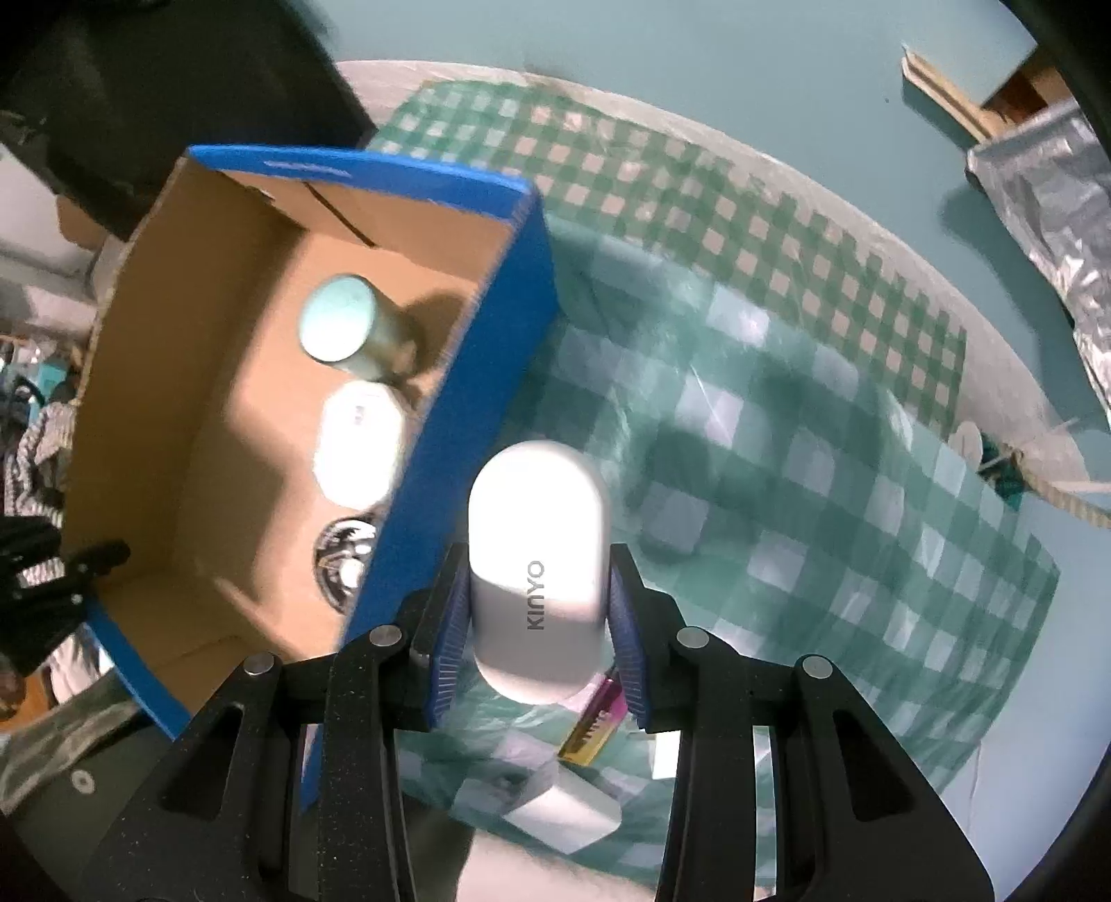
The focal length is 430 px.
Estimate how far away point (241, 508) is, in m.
0.241
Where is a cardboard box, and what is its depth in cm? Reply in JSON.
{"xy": [202, 396], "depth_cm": 24.3}
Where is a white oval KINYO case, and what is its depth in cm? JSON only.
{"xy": [538, 512], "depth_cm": 10.5}
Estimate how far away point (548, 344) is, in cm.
22.3
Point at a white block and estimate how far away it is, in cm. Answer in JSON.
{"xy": [557, 806], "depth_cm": 18.5}
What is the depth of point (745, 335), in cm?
21.1
